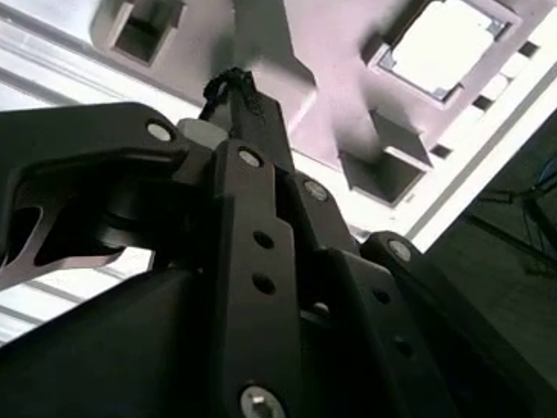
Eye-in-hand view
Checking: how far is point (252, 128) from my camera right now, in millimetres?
~146 mm
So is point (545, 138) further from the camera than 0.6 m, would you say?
yes
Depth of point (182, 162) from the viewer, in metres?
~0.119 m
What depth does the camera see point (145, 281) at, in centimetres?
~8.5 cm
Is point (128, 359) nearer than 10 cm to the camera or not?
yes
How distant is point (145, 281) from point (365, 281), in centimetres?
~3.5 cm
